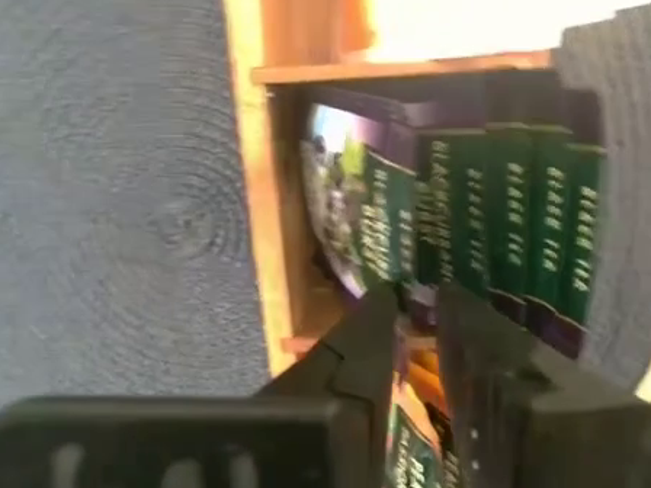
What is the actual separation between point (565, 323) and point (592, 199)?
1.06 inches

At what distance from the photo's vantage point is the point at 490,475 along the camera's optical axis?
0.069 m

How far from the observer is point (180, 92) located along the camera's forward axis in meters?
0.173

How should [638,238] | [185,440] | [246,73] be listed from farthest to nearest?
[638,238] → [246,73] → [185,440]

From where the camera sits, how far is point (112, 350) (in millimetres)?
207

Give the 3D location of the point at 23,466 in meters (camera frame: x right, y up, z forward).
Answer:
(-0.023, -0.017, 0.038)

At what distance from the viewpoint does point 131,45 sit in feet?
0.563

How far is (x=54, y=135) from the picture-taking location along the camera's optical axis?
18.5cm

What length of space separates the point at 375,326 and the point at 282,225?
0.051m

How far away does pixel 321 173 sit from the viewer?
12.6 centimetres

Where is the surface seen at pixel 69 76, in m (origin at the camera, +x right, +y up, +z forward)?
(-0.093, 0.061, 0.178)

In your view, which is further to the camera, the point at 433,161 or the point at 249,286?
the point at 249,286

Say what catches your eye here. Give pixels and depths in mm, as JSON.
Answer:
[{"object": "dark tea packet", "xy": [342, 195], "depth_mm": 121}]

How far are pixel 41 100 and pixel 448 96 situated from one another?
0.511 feet

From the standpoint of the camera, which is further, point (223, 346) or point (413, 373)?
point (223, 346)

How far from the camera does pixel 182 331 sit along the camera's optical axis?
0.654 ft

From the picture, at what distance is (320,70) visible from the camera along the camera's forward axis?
0.383 ft

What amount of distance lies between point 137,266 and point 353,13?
0.127m
